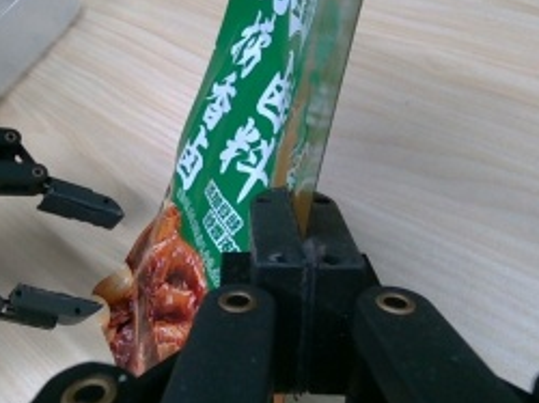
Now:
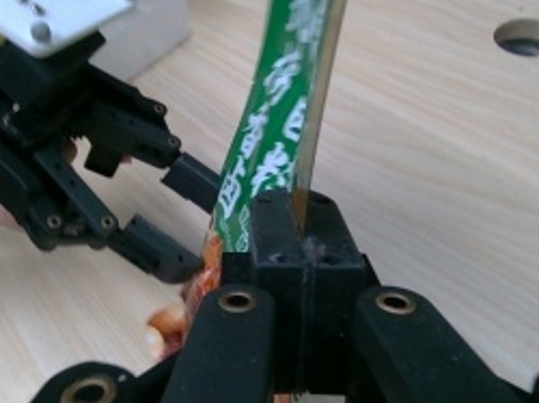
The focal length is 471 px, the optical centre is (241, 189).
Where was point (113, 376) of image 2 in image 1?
on the gripper
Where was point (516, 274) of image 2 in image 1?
[448, 228]
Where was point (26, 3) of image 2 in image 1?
moved
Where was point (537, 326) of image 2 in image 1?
[474, 281]
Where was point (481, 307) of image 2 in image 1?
[416, 269]
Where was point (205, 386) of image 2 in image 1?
on the gripper
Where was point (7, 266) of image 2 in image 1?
out of view
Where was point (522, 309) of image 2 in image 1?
[458, 264]
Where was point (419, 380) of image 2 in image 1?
on the gripper
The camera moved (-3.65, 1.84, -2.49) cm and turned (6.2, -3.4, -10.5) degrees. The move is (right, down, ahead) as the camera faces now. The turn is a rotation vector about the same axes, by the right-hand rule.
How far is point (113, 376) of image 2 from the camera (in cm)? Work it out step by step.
Match in image 1: it moves with the camera, so can't triangulate
Depth: about 5.9 cm
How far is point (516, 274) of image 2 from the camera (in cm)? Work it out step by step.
Match in image 1: (448, 228)
Lens distortion: small
With the camera's turn undone = (448, 228) rotated by (-6.2, 3.4, 10.5) degrees = (471, 323)
Shift in y = 323 - 274 = 49 px
Pixels from centre = 323 - 189 = 134 px
Depth = (focal length * move down - pixels from centre * move ahead) / shift = (471 * 1.84 - 134 * (-2.49)) / 49 = (866.64 - (-333.66)) / 49 = 1200.3 / 49 = 24.5 cm
